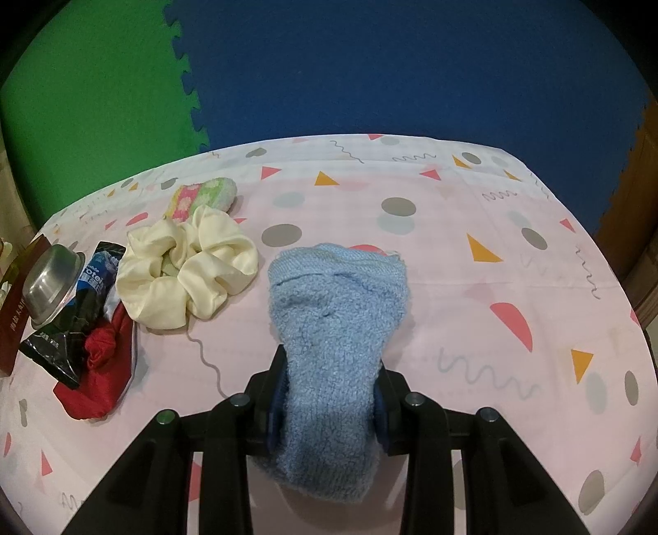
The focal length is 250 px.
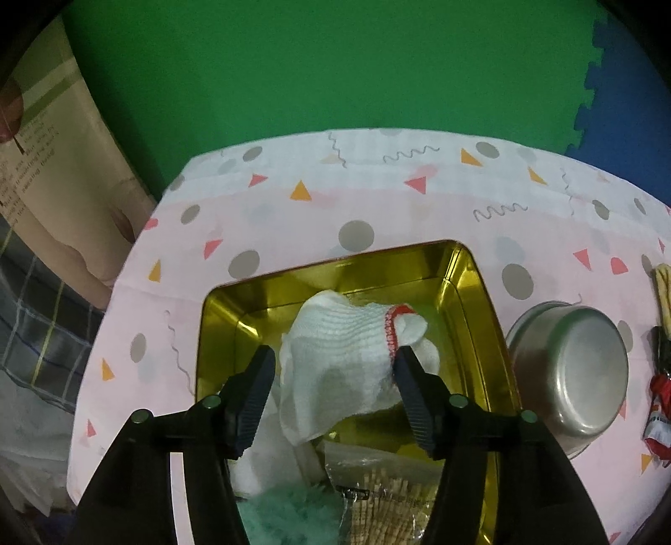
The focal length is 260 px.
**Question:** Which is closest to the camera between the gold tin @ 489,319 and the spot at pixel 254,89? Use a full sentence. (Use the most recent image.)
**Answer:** The nearer to the camera, of the gold tin @ 489,319 and the spot at pixel 254,89, is the gold tin @ 489,319.

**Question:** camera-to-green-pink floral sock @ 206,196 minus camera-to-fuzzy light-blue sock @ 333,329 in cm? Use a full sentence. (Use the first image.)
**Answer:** Along the optical axis, the green-pink floral sock @ 206,196 is offset behind the fuzzy light-blue sock @ 333,329 by 10.4 cm.

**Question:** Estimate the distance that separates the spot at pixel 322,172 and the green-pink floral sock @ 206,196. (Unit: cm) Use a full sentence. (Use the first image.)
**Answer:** The spot at pixel 322,172 and the green-pink floral sock @ 206,196 are 12.8 cm apart.

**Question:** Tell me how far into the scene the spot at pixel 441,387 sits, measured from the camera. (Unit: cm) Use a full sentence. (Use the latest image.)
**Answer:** From where the picture was taken, the spot at pixel 441,387 is about 8.3 cm away.

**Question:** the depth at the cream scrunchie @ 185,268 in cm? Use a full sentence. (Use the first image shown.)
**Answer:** The cream scrunchie @ 185,268 has a depth from the camera of 14.1 cm.

